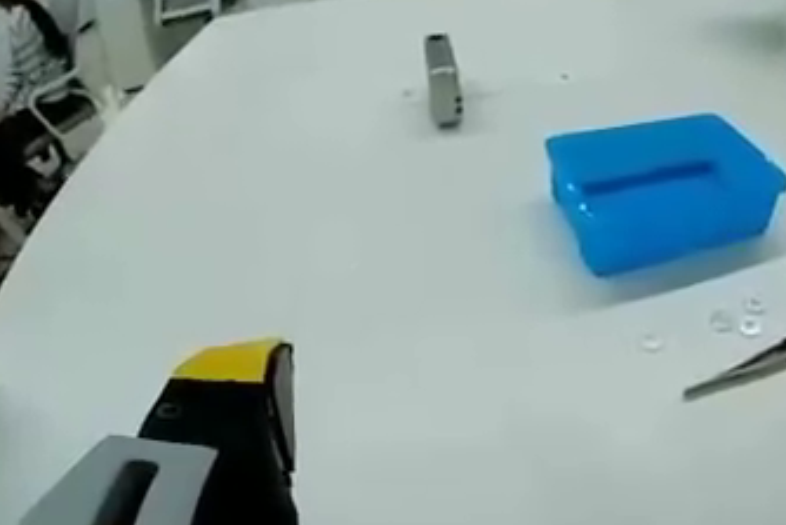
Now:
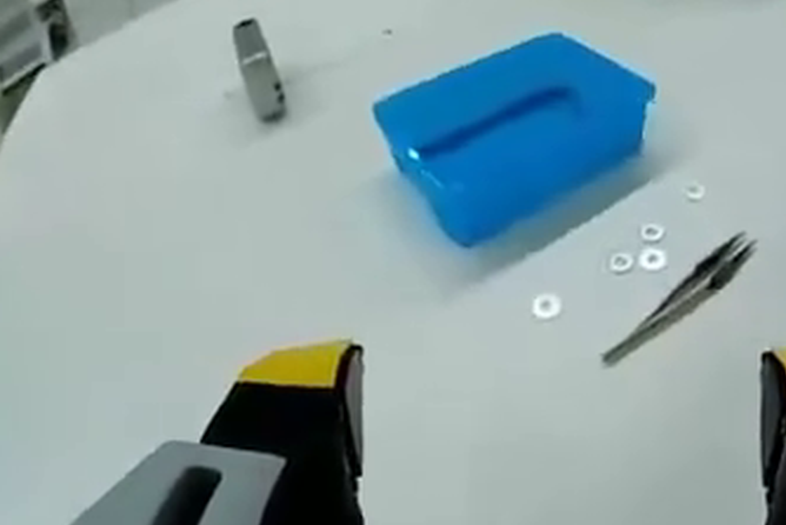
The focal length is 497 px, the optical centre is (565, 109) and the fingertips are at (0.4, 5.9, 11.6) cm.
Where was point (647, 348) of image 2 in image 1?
[725, 394]
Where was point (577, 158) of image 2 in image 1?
[709, 227]
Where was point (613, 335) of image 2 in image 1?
[699, 377]
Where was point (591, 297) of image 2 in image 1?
[691, 345]
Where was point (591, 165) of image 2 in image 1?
[719, 236]
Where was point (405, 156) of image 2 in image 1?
[564, 189]
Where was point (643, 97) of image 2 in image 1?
[778, 188]
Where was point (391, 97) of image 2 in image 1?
[564, 136]
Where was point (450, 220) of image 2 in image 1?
[590, 252]
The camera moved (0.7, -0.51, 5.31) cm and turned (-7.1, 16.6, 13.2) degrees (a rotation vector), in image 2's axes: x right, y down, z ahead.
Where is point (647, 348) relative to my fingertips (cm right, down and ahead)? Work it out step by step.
Same point in image 1: (725, 394)
Lens distortion: too large to triangulate
Estimated depth ≈ 23.6 cm
Right of the camera ≈ 4.3 cm
Down from the camera ≈ 12.4 cm
Offset = (right, down, depth) - fingertips = (4.3, 12.4, 23.6) - (0.4, 5.9, 11.6) = (3.9, 6.5, 12.0) cm
Would closing now pinch that exact spot? no
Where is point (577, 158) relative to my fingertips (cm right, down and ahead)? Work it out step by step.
Same point in image 1: (709, 227)
Lens distortion: too large to triangulate
Estimated depth ≈ 32.0 cm
Right of the camera = (x - centre x) × depth / focal length = (577 - 565) × 32.0 / 497 = 0.8 cm
Down from the camera = (y - centre y) × depth / focal length = (158 - 109) × 32.0 / 497 = 3.2 cm
Offset = (right, down, depth) - fingertips = (0.8, 3.2, 32.0) - (0.4, 5.9, 11.6) = (0.4, -2.7, 20.4) cm
Would closing now pinch that exact spot? no
